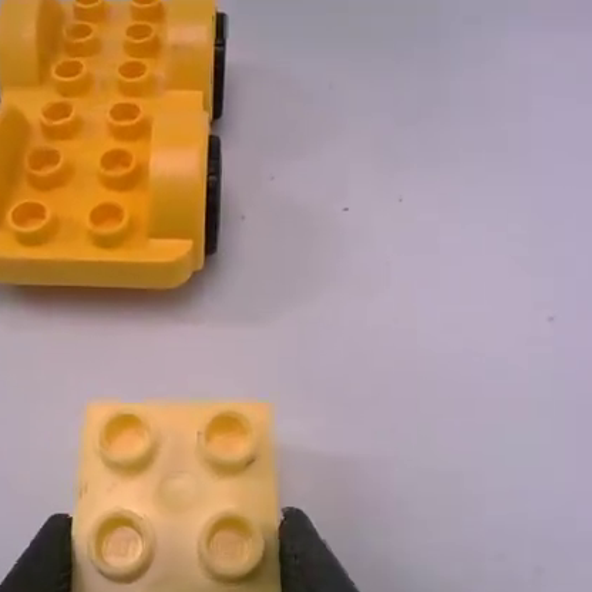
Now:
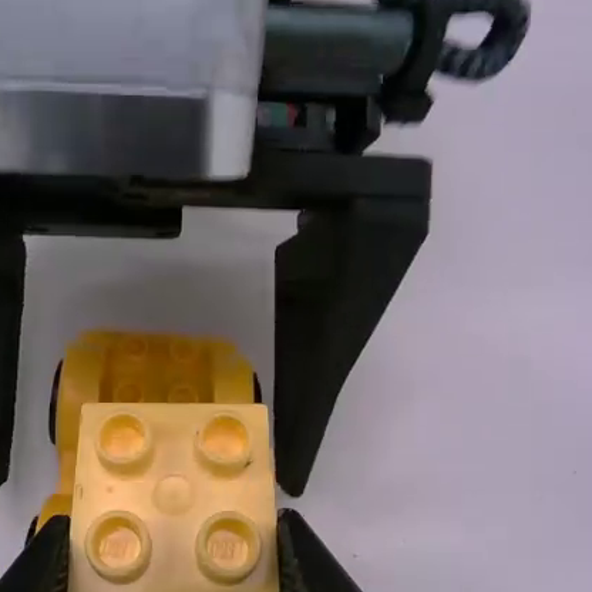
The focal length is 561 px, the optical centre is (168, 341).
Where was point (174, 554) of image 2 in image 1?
moved
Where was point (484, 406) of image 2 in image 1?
[513, 80]
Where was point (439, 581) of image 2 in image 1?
[454, 228]
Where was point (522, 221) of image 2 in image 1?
out of view
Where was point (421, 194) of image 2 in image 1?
moved
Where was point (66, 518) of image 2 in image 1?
on the gripper
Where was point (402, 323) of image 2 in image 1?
[413, 17]
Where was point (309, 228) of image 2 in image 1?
out of view
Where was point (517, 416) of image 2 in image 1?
[555, 87]
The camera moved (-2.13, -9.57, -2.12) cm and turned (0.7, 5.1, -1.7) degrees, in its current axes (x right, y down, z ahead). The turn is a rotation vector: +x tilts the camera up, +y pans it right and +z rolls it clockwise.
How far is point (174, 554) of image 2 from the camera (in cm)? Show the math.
Same point in image 1: it moved, so can't triangulate
Depth by eye ≈ 8.3 cm
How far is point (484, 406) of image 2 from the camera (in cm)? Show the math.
Same point in image 1: (513, 80)
Lens distortion: small
Without the rotation = (513, 80) rotated by (-0.7, -5.1, 1.7) degrees = (453, 110)
Parallax in y = 110 − 406 = -296 px
Pixels from centre = 110 − 341 = -231 px
Depth = (focal length × move down − pixels from centre × move ahead) / parallax = (561 × (-9.57) − (-231) × (-2.12)) / (-296) = (-5368.77 − 489.72) / (-296) = -5858.49 / (-296) = 19.8 cm
